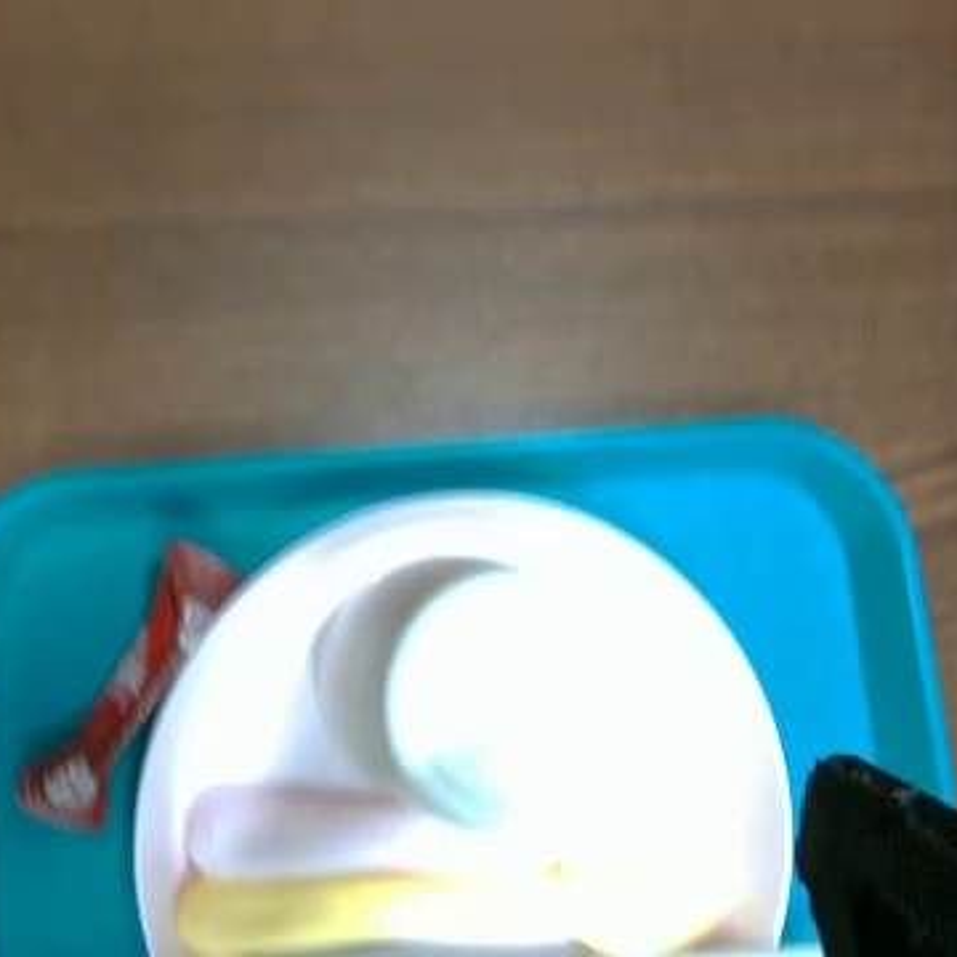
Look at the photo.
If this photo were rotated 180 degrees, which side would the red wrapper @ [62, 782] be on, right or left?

right

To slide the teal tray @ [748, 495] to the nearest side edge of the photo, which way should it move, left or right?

right

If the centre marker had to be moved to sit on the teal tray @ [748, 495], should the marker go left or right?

right

